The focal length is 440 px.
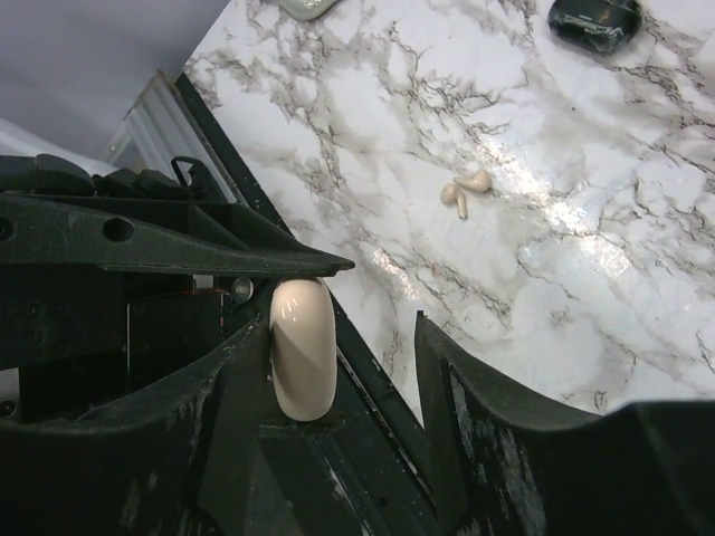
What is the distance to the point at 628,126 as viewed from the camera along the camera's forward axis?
0.317 m

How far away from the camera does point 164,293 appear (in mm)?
204

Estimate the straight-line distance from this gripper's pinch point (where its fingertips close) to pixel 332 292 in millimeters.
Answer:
279

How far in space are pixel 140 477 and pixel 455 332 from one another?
1.048ft

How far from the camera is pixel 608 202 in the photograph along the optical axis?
317 millimetres

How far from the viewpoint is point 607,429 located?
39mm

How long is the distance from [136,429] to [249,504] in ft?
1.443

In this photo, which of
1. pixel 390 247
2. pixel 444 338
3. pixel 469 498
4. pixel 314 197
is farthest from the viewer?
pixel 314 197

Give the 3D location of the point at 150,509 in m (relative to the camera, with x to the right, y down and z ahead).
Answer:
(-0.032, 0.036, 0.066)

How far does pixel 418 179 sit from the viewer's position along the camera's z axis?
39.7 cm

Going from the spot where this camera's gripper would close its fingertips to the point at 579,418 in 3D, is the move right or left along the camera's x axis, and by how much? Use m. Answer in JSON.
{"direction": "right", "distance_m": 0.041}

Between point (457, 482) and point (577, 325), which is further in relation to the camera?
point (577, 325)

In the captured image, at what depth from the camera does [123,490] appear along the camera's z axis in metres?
0.058

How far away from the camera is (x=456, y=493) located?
0.287 feet

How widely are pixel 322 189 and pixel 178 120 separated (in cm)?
27.6

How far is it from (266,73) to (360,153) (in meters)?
0.183

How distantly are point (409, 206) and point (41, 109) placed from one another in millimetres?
535

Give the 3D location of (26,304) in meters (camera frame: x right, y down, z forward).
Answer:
(-0.117, 0.012, 0.151)

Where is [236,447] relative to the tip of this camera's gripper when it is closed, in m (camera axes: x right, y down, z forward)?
(-0.024, 0.023, -0.043)

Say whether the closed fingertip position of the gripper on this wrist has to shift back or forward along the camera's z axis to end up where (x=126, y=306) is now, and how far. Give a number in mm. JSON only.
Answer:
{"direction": "forward", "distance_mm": 28}

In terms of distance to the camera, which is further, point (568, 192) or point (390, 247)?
point (390, 247)

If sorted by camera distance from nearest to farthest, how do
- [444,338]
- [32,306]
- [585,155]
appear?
[444,338] → [32,306] → [585,155]

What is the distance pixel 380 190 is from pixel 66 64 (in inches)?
18.32

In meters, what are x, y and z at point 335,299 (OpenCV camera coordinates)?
(-0.024, 0.028, 0.423)

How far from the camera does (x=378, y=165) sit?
42.1 centimetres

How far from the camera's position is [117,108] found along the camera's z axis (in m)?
0.638

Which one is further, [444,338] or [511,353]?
[511,353]
